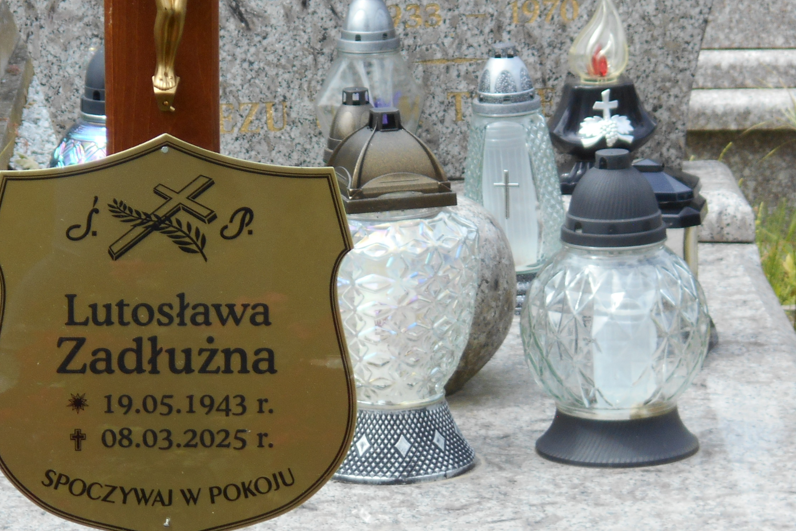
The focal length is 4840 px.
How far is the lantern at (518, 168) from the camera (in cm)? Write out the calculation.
Endpoints: (486, 61), (531, 281)
Real size ~ 23.5 cm
Size in the image = sqrt((531 - 486)**2 + (281 - 61)**2) = 225 px
Distance from the camera = focal length * real size / size in the image = 4840 * 23.5 / 225 = 505.5 cm
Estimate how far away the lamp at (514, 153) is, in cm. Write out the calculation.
Endpoints: (488, 58), (526, 291)
Real size ~ 24.7 cm
Size in the image = sqrt((526 - 488)**2 + (291 - 58)**2) = 236 px
Distance from the camera = focal length * real size / size in the image = 4840 * 24.7 / 236 = 506.6 cm
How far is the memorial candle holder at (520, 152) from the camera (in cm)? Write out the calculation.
Endpoints: (487, 60), (531, 280)
Real size ~ 23.5 cm
Size in the image = sqrt((531 - 487)**2 + (280 - 60)**2) = 224 px
Distance from the camera = focal length * real size / size in the image = 4840 * 23.5 / 224 = 507.8 cm
